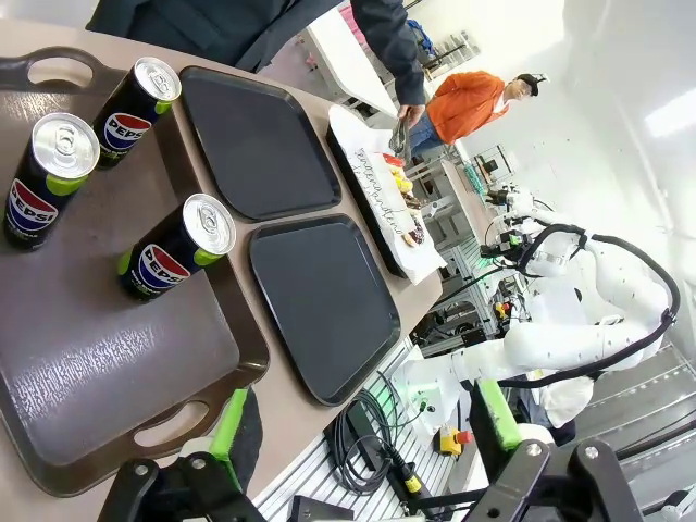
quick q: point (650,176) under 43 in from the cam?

no

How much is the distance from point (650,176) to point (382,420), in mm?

Looks like 2971 mm.

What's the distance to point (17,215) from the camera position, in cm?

Roughly 20.1 cm.

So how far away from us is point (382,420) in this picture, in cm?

It's roughly 86.8 cm from the lens.

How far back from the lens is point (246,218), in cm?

50.4 cm or so.

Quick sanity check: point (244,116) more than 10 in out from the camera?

yes

